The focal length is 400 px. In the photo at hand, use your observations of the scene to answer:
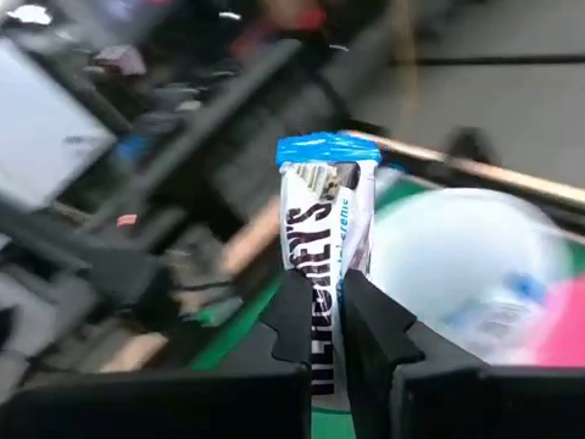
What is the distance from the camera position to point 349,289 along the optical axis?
0.092 metres

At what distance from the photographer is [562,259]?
1.052ft

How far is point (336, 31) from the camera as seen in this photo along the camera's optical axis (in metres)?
2.218

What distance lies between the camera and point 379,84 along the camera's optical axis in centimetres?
285.3

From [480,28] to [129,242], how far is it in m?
2.576

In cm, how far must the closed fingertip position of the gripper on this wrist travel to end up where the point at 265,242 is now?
51.0

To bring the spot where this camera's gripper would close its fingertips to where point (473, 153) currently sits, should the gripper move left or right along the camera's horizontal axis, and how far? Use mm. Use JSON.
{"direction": "right", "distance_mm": 205}

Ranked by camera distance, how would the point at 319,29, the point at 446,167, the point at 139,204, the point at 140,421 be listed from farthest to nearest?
the point at 319,29
the point at 139,204
the point at 446,167
the point at 140,421

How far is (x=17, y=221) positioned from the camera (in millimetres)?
461

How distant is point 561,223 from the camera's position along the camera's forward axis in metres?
0.336

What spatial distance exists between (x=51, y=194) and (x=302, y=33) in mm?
1981

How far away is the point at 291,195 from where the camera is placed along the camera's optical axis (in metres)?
0.113

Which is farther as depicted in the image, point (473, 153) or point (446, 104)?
point (446, 104)

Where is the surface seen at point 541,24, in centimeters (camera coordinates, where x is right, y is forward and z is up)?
(133.2, 209.6, 103.9)

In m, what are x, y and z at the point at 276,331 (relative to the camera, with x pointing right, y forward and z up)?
(-0.003, 0.071, -0.020)

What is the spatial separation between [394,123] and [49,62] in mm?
2284

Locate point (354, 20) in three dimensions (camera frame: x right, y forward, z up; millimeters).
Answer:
(351, 2249, 1133)

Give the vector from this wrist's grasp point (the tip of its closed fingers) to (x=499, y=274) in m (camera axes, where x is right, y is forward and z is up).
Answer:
(0.123, 0.146, -0.017)

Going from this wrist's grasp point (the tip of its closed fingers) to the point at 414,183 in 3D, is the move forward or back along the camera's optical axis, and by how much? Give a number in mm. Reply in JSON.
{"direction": "forward", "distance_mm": 383}

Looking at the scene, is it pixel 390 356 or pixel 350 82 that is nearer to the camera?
pixel 390 356

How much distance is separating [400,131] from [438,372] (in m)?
2.357

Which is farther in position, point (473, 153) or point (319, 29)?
point (319, 29)

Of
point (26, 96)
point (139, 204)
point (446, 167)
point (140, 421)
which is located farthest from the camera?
point (26, 96)

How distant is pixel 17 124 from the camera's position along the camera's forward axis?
256.3cm

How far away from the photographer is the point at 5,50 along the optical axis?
248.0 centimetres

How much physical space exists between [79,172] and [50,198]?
0.882 ft

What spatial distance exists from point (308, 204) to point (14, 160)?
3.104 m
